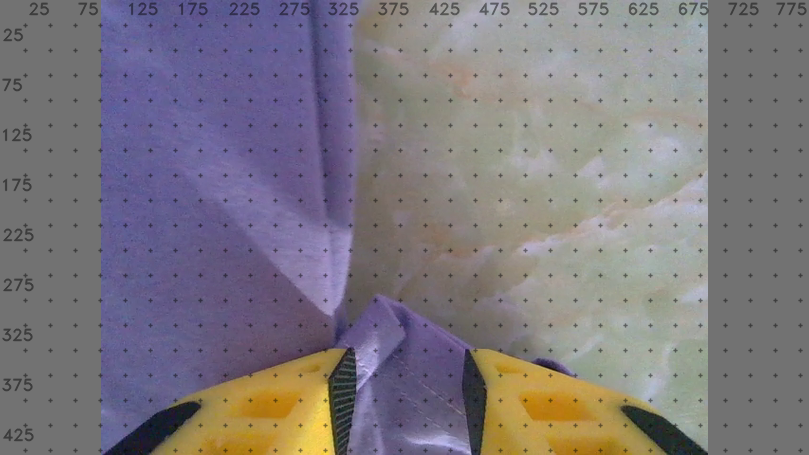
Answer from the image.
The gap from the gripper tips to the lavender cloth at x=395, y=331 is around 0.010m.
